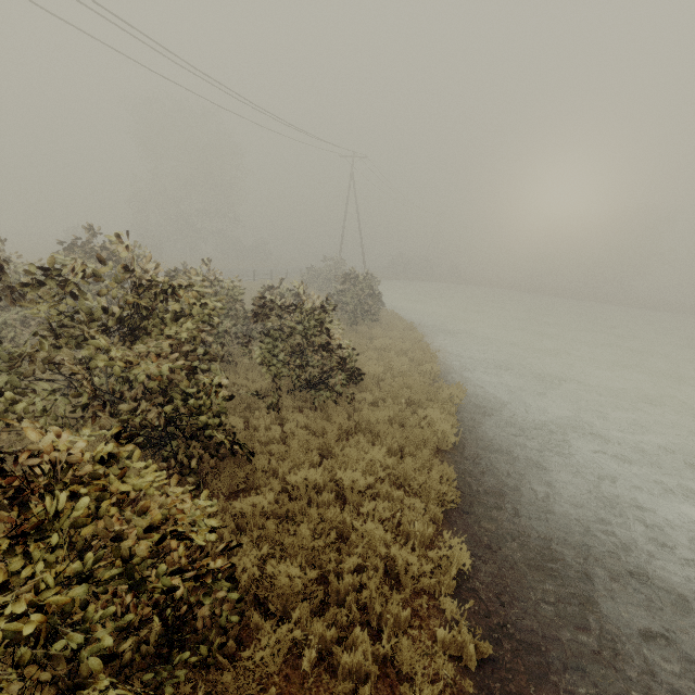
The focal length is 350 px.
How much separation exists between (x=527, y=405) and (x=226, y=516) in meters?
9.68

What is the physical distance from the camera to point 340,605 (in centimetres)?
427

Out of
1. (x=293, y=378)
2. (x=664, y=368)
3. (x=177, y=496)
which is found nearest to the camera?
(x=177, y=496)

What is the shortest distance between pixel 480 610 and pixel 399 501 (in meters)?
1.91

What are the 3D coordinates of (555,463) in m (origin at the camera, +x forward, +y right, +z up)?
(8.01, 4.79, -2.67)

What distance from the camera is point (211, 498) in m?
5.34

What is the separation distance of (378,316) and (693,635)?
15.9 meters

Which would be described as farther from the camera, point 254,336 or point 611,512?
point 254,336

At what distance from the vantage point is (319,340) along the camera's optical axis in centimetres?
816

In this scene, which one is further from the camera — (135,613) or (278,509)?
(278,509)

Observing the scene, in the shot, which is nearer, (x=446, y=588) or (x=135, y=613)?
(x=135, y=613)

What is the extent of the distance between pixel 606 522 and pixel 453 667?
4357 mm

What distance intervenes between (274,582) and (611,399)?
45.4 feet

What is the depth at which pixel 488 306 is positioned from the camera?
34625 millimetres

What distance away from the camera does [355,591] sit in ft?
14.4

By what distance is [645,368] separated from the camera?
18094 millimetres

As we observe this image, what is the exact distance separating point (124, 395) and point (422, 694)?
17.5 ft

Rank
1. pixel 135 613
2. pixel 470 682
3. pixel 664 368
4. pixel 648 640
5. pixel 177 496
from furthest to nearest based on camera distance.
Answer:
pixel 664 368
pixel 648 640
pixel 470 682
pixel 177 496
pixel 135 613

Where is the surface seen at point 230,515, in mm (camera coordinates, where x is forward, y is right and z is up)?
(5305, -1782, -2561)

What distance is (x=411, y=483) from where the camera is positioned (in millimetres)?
6281

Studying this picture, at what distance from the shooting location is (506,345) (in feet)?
62.3
